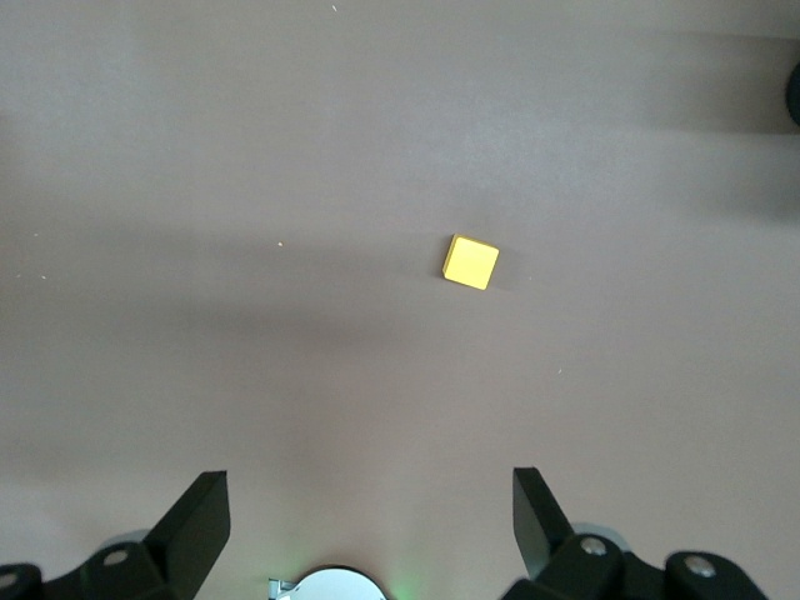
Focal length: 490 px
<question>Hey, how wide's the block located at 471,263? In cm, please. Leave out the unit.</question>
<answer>5.5</answer>
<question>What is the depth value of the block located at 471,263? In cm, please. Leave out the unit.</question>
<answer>54.8</answer>
